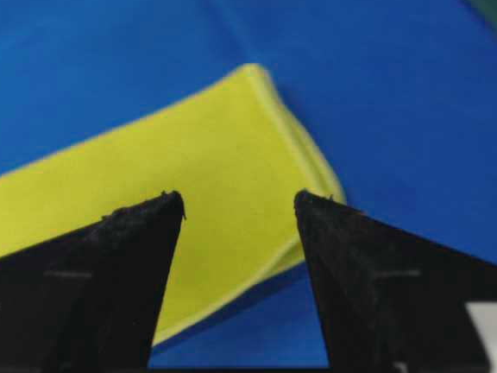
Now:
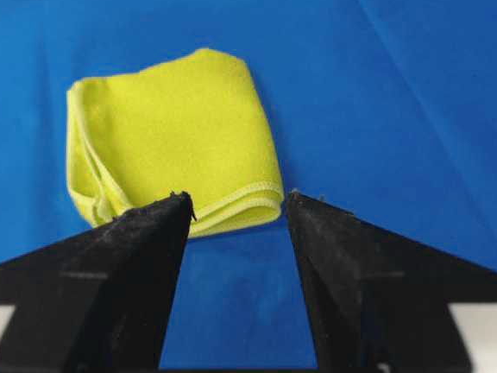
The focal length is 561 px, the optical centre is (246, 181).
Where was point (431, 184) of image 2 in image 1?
hidden
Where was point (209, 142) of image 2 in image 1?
hidden
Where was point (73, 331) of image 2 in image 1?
on the gripper
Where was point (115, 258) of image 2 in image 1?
on the gripper
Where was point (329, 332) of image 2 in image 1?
on the gripper
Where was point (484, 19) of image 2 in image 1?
[372, 33]
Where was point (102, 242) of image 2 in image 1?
on the gripper
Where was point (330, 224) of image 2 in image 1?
on the gripper
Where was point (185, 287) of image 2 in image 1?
out of view
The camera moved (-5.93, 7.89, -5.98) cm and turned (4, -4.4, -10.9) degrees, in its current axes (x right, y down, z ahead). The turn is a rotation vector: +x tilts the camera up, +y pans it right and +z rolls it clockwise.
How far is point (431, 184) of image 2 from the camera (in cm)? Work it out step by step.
Match in image 1: hidden, so can't triangulate
Estimated depth ≈ 37.8 cm
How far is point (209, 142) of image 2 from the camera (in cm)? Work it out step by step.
Match in image 1: hidden, so can't triangulate
Estimated depth ≈ 39.9 cm
